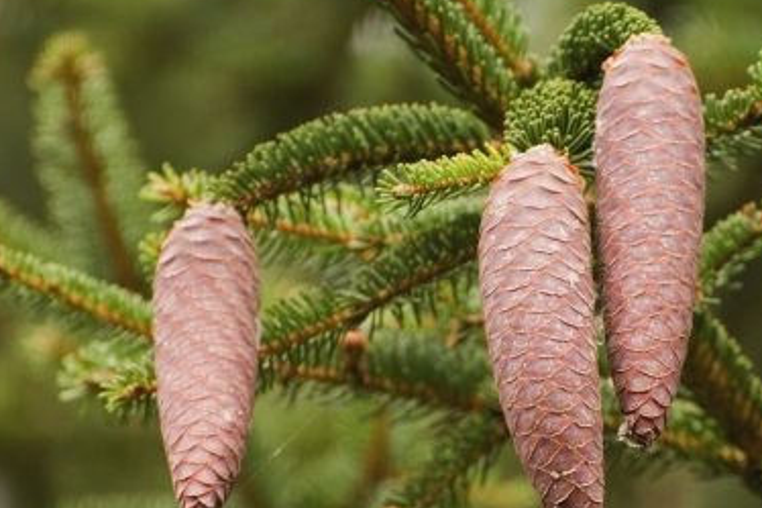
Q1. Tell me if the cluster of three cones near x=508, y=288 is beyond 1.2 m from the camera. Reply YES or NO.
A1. NO.

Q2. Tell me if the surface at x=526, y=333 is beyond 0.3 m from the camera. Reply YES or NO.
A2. YES.

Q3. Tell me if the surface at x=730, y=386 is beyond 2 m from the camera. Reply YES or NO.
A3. NO.

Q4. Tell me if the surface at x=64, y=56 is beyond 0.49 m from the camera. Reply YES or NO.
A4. YES.

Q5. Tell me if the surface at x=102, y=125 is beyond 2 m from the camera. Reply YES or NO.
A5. NO.

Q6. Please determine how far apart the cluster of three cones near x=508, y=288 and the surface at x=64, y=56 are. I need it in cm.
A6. 44

